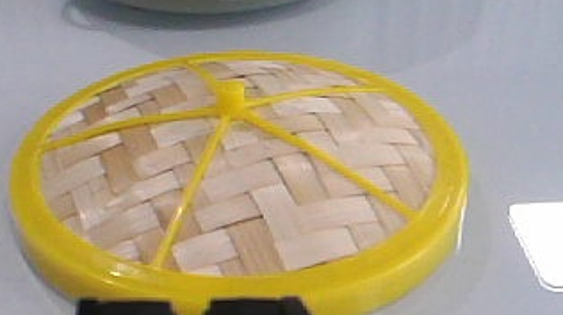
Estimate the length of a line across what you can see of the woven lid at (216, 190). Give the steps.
Actual size ≈ 20.6 cm
Endpoints: (13, 201), (465, 178)
Size in the image = √((465 - 13)² + (201 - 178)²) = 453 px
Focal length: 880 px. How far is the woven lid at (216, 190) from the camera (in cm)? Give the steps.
Depth = focal length × actual size / size in the image = 880 × 20.6 / 453 = 40.0 cm
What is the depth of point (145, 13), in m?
0.64
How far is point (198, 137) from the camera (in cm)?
40.6
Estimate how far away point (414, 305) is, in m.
0.36
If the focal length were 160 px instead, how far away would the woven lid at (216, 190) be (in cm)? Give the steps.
Depth = focal length × actual size / size in the image = 160 × 20.6 / 453 = 7.3 cm
